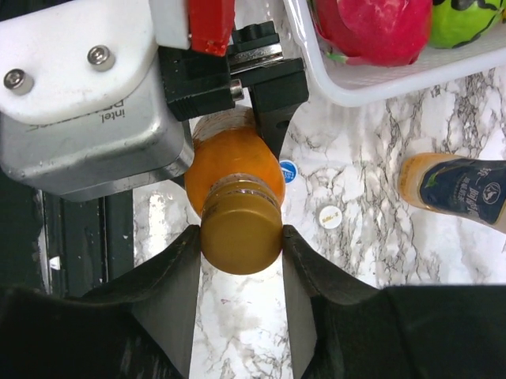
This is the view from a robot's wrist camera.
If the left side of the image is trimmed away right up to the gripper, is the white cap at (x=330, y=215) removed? no
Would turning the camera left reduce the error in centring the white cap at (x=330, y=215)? no
